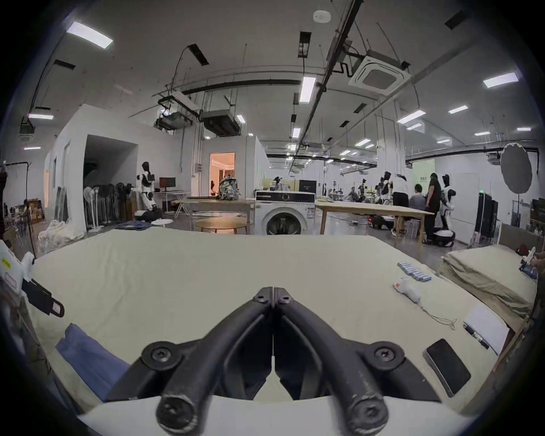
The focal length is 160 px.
range offset the point at (339, 99) behind the point at (170, 233) (meters) ... 4.58
more remote of the point at (218, 99) and the point at (364, 332) ... point at (218, 99)
the point at (364, 217) depth from viewpoint (meters) ... 5.50
the point at (203, 133) depth value (meters) ... 6.02
distance from camera to the point at (192, 167) (meters) ... 5.70
straight-line distance the point at (170, 233) to the point at (364, 217) (meters) ... 6.18
